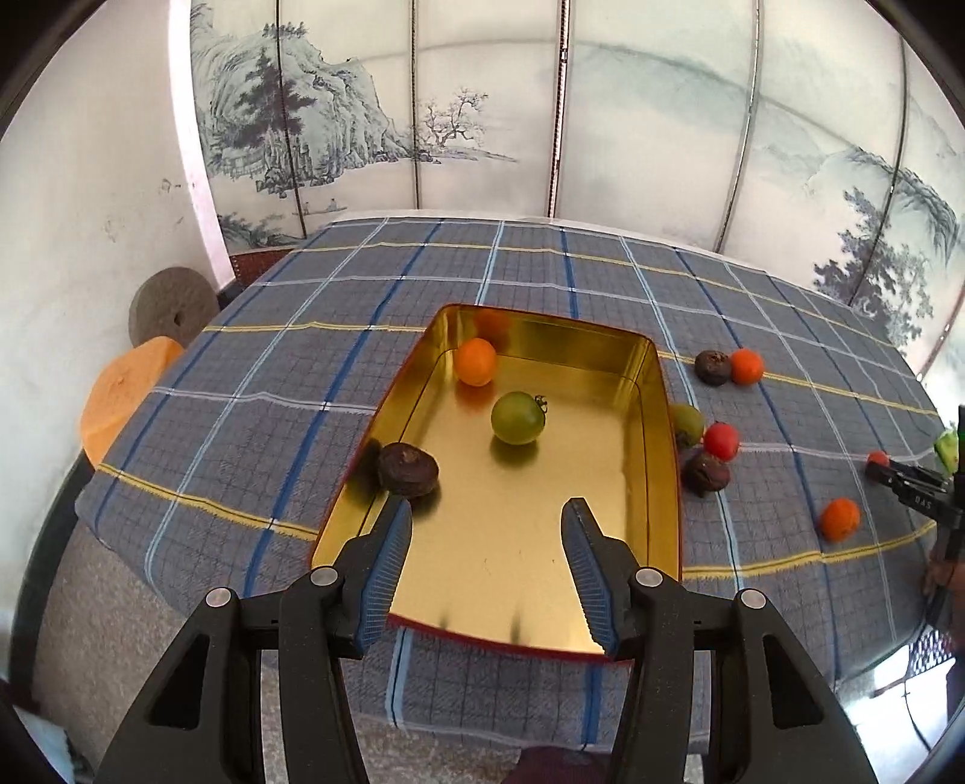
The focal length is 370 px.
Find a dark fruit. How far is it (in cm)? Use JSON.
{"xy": [407, 469], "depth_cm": 21.3}
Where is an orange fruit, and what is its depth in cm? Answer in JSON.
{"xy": [474, 360], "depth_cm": 27.9}
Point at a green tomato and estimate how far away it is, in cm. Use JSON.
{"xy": [517, 417], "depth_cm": 23.9}
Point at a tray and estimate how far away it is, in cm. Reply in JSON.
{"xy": [487, 575], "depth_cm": 19.7}
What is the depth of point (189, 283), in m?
1.143
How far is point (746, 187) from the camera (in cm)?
67.1
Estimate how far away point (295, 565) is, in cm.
19.1
